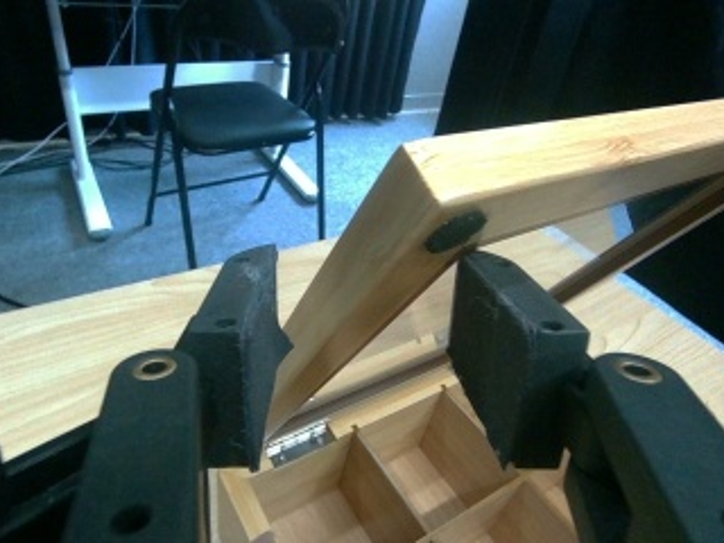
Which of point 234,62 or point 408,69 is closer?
point 234,62

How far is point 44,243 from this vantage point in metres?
1.354

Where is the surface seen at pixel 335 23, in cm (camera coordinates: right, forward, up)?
(-6.3, 113.5, 57.5)

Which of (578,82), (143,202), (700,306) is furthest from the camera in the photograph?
(143,202)

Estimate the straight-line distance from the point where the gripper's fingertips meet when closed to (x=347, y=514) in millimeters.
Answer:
246

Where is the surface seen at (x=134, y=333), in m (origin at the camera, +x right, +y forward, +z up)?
(-0.194, 0.404, -0.053)

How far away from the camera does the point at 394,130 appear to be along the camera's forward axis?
2423 millimetres

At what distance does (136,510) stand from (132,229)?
5.229 feet

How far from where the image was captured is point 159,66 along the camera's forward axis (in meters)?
1.553

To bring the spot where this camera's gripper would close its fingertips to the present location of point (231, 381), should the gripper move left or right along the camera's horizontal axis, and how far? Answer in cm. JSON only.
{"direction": "left", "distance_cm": 2.0}

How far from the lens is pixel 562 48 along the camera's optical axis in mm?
1370

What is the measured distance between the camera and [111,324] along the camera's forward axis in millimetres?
407

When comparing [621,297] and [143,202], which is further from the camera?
[143,202]

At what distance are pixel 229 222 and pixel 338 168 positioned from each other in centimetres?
60.2

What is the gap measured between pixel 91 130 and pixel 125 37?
1.324ft

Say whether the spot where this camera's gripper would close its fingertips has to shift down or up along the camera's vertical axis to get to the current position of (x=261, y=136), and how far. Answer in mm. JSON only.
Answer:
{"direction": "up", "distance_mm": 338}

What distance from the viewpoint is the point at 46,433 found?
31.9 cm

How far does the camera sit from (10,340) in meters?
0.373

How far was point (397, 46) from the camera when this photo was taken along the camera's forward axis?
90.05 inches

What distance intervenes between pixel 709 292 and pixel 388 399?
4.070 feet

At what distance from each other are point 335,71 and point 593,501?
234.0cm

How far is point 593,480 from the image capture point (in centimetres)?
7.2

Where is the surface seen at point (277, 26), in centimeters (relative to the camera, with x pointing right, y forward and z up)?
(-19.0, 107.5, 54.5)

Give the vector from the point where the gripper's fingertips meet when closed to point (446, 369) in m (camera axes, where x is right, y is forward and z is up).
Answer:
(0.056, 0.222, -0.058)

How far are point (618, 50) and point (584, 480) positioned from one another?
1.509 m

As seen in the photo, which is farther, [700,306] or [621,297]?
[700,306]

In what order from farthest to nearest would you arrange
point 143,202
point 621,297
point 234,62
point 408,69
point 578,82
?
point 408,69 → point 234,62 → point 143,202 → point 578,82 → point 621,297
